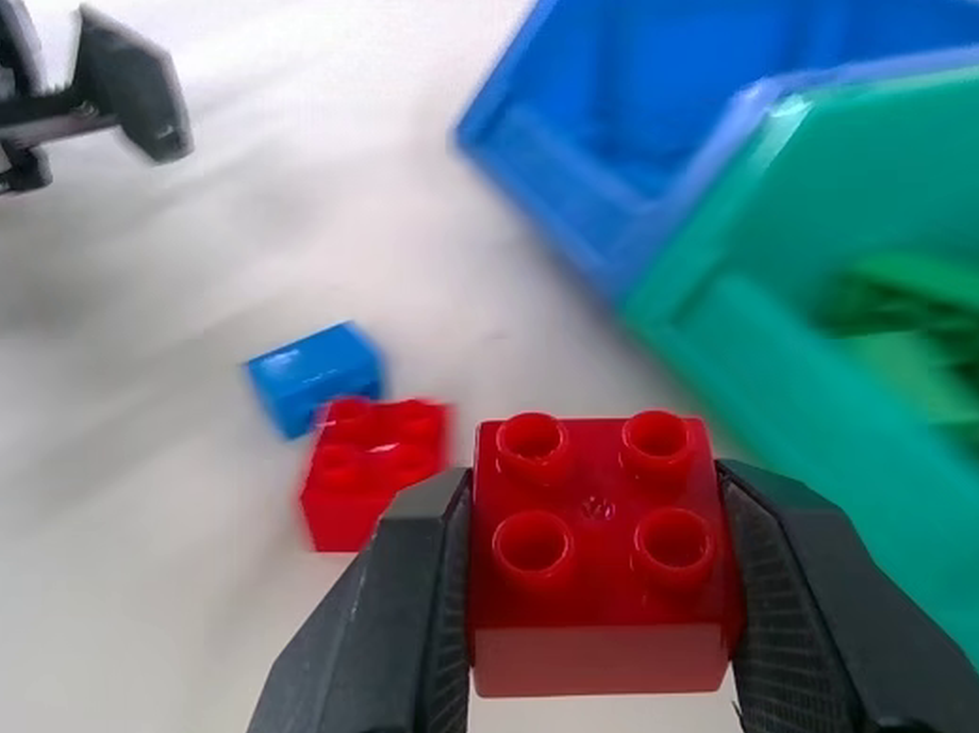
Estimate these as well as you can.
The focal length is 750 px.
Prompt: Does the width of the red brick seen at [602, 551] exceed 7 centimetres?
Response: no

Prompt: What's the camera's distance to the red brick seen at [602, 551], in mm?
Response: 87 millimetres

